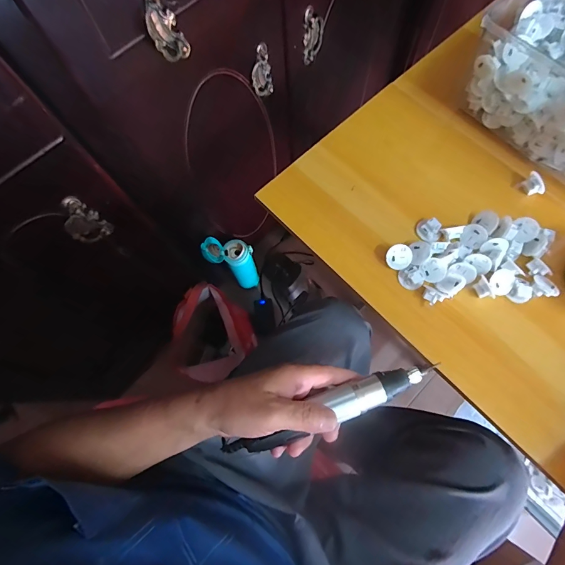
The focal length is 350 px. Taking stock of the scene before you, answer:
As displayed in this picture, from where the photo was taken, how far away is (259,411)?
0.976ft

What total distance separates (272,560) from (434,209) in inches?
19.11

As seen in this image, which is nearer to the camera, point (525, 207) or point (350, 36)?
point (525, 207)

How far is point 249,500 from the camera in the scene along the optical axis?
43.4 cm

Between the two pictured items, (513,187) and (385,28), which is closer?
(513,187)

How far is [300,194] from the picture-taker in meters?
0.49

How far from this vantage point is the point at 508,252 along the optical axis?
17.64 inches

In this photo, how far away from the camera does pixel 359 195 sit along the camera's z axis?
1.642 feet

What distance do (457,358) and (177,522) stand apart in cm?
35.2

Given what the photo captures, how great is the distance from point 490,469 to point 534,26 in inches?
21.00

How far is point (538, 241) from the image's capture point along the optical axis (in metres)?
0.44

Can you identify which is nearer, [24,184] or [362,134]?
[24,184]

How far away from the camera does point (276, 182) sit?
50.2cm

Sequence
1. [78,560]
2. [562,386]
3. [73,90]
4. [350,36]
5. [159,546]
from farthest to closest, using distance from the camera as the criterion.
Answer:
[350,36] → [562,386] → [73,90] → [159,546] → [78,560]

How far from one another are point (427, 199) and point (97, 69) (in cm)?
44.4

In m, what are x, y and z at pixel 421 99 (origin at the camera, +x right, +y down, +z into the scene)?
(0.206, -0.273, 0.514)

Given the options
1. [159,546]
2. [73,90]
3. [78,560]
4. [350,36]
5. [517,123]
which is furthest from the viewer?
[350,36]

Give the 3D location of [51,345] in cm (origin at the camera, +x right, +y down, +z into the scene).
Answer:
(-47.5, 13.0, 72.6)

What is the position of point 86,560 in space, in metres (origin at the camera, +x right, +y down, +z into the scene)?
(-0.137, 0.195, 0.249)

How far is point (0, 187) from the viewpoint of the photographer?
1.138 ft

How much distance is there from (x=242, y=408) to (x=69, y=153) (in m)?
0.33

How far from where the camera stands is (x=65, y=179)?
0.42 meters

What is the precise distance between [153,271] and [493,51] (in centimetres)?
76.1
